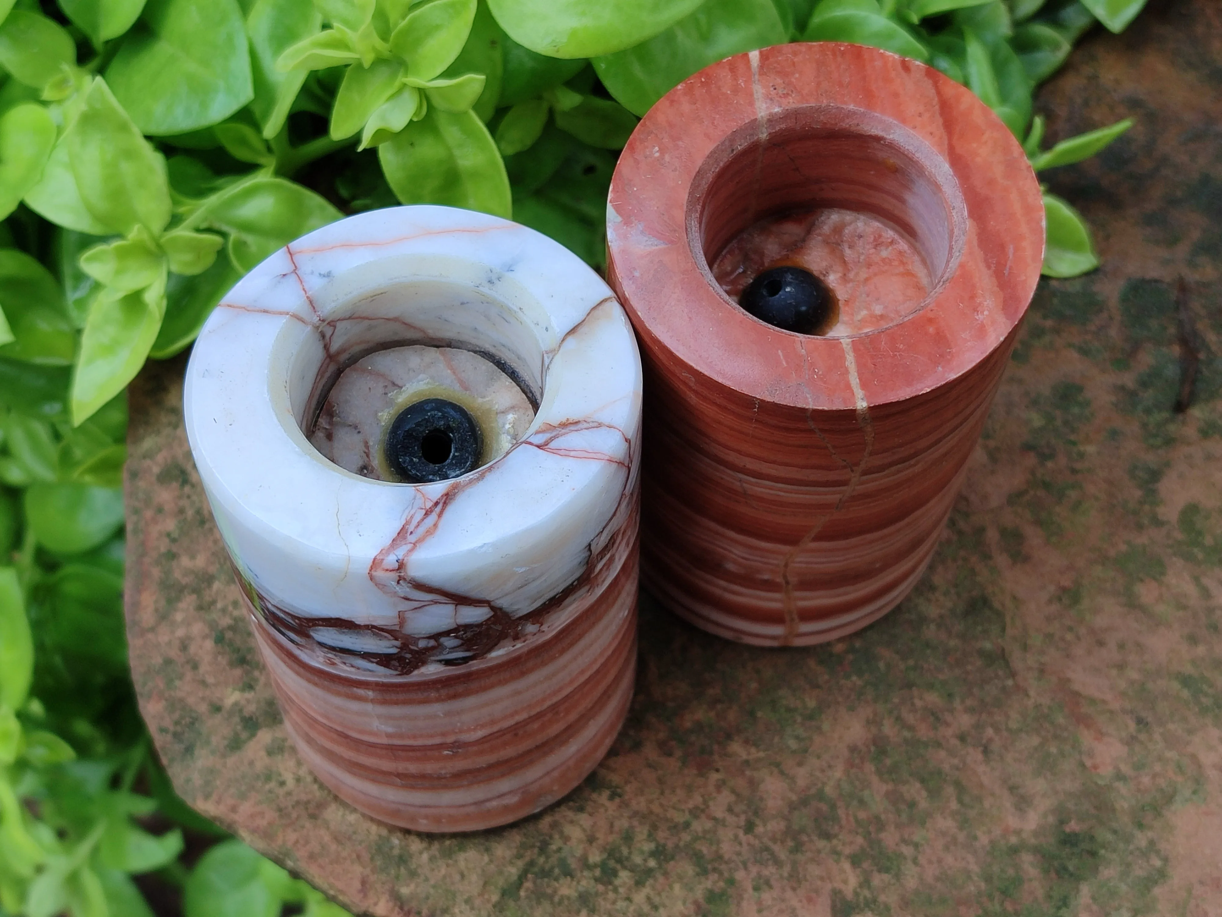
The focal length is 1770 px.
the onyx stone at (433,442) z-depth - 27.2 cm.
the red stone rim at (820,362) distance from lens - 26.2 cm.
the white marble candle holder at (439,569) z-depth - 24.3 cm.
depth reading for the black plug with hole at (790,300) - 28.7 cm.
the red stone rim at (820,362) to the onyx stone at (433,442) dist - 6.0 cm.
